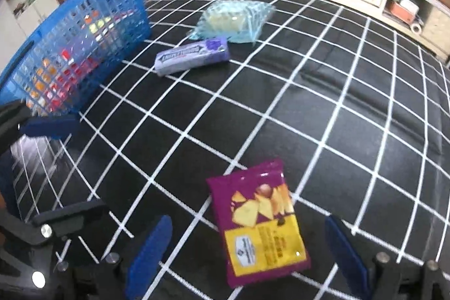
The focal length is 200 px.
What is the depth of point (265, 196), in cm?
12.8
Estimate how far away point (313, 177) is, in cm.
14.0
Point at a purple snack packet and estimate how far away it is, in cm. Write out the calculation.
Pixel: (257, 224)
Opposite edges: (221, 234), (294, 213)
Size in the image = √((294 − 221)² + (234 − 213)²) = 76 px
True size ≈ 4.8 cm
Depth = focal length × true size ÷ size in the image = 200 × 4.8 ÷ 76 = 12.6 cm
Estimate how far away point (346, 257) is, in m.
0.077
